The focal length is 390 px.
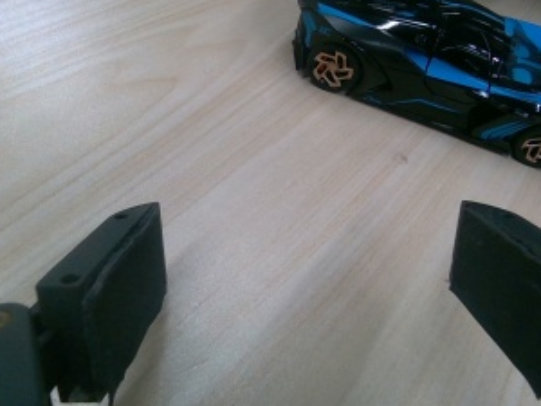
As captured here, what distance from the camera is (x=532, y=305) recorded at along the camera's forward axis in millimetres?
68

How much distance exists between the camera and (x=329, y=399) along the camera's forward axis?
103 mm

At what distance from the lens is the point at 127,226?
7.8 cm

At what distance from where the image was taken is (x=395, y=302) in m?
0.121

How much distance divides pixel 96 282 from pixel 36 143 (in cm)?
8.9

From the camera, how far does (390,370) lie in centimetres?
10.9

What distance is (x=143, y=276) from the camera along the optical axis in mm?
79

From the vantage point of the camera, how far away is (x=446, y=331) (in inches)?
4.67

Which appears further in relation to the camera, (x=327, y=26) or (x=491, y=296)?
(x=327, y=26)

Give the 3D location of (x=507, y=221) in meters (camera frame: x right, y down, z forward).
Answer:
(0.050, 0.004, 0.082)

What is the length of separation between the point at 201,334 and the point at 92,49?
0.124m

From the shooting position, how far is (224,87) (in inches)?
6.30

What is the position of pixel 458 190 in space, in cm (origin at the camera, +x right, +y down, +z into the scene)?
(7.3, -0.5, 15.1)

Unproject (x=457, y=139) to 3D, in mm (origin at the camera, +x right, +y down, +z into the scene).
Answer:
(80, -27, 167)

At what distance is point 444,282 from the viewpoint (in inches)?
5.03

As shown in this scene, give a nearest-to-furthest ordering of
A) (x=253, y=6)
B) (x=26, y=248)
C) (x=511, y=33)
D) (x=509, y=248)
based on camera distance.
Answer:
(x=509, y=248), (x=26, y=248), (x=511, y=33), (x=253, y=6)

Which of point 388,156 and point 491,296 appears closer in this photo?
point 491,296

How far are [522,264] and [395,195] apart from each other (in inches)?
2.95

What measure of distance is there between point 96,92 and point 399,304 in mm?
130

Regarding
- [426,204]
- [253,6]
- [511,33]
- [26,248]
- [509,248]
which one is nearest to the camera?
[509,248]

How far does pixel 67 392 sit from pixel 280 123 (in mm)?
116

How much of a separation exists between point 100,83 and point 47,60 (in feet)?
0.077
